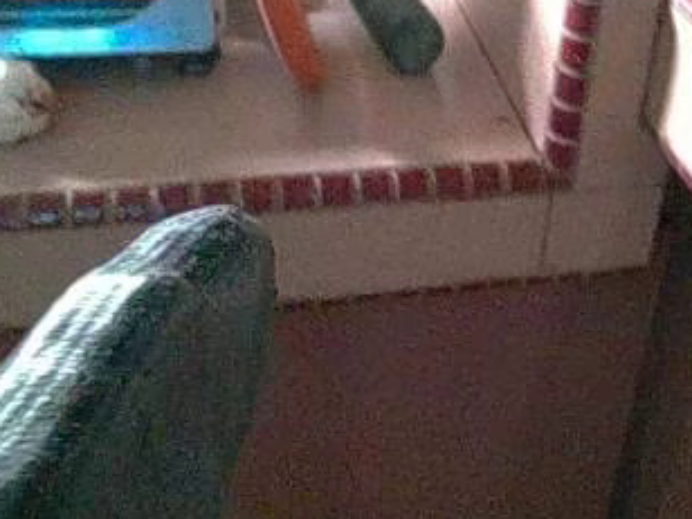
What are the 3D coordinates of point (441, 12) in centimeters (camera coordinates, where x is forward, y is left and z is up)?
(60.4, -6.5, 16.8)

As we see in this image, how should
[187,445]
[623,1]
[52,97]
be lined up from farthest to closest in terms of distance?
[52,97] > [623,1] > [187,445]

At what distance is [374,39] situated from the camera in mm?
558

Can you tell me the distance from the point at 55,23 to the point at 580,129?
28.2 cm

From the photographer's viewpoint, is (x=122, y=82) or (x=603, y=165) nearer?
(x=603, y=165)

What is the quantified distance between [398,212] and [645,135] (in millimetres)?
133

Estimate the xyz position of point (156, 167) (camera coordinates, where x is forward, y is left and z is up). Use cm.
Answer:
(46.2, 9.0, 4.6)

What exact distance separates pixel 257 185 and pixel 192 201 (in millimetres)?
31

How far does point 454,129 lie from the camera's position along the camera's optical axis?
48.8 centimetres

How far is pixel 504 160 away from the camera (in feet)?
1.520

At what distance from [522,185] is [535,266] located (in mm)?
56

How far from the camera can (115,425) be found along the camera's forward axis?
0.224 feet

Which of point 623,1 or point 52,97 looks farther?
point 52,97

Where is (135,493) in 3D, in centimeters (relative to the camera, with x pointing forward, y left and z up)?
(7.2, 1.5, -1.7)

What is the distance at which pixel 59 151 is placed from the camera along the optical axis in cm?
47.2

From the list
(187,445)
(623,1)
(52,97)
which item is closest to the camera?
(187,445)

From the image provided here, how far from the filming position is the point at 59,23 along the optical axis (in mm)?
501

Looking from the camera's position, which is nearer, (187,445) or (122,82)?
(187,445)

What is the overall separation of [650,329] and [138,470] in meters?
0.563

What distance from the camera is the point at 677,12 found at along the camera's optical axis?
1.294 ft

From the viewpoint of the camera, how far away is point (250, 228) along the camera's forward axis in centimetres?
9.3

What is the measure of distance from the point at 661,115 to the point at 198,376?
38.3 cm

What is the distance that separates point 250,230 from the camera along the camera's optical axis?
9.3 cm
